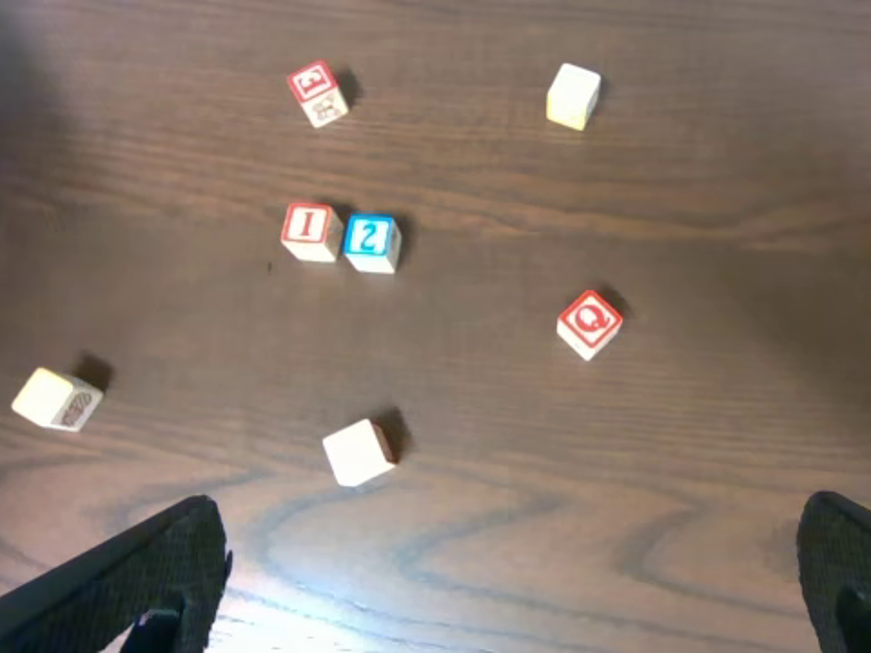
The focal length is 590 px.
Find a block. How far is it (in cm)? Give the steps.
Position in the image: (590, 320)
Edges: (569, 344), (607, 305)
Size in the image = √((607 - 569)² + (344 - 305)²) = 54 px
Actual size ≈ 3.5 cm
Depth = focal length · actual size / size in the image = 590 · 3.5 / 54 = 38.2 cm
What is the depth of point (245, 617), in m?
0.361
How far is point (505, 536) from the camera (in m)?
0.367
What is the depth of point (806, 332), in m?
0.393
